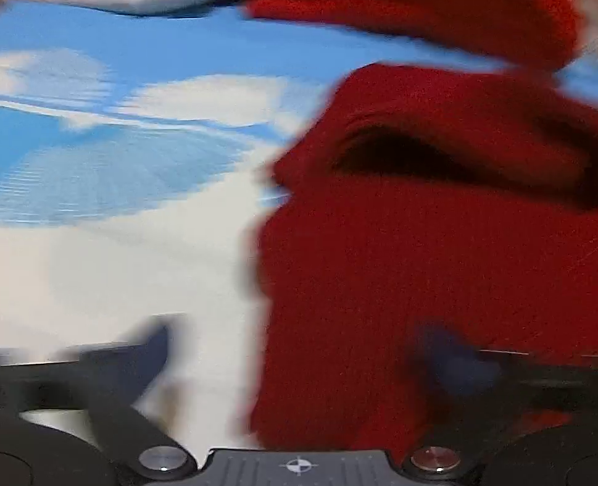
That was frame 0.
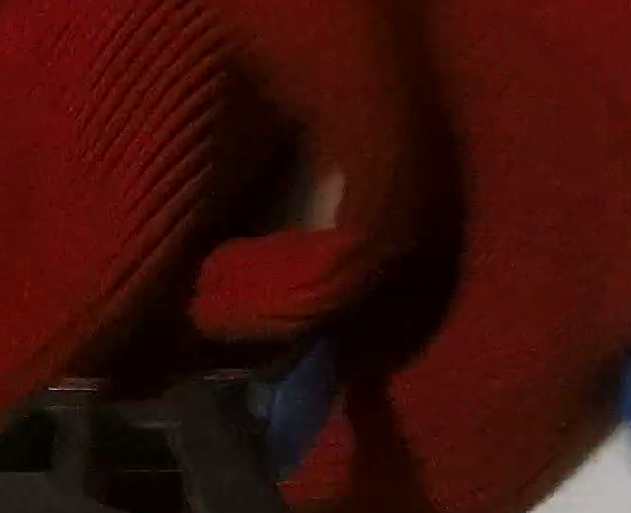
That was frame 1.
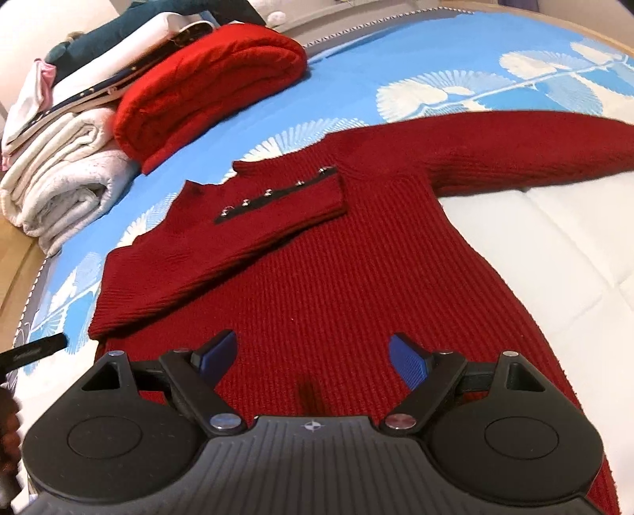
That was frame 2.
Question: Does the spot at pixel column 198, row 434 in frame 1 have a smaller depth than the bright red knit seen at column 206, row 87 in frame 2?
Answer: Yes.

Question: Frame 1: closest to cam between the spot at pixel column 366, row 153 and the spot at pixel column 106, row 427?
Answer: spot at pixel column 106, row 427

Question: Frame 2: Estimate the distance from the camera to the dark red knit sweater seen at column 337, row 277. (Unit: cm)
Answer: 26.2

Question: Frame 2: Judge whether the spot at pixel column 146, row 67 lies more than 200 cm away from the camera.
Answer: No.

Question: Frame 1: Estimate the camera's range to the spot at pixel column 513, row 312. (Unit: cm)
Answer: 12.7

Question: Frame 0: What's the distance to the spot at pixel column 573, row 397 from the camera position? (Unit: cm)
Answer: 7.5

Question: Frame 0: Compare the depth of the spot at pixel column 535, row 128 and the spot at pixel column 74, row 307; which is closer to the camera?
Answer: spot at pixel column 74, row 307

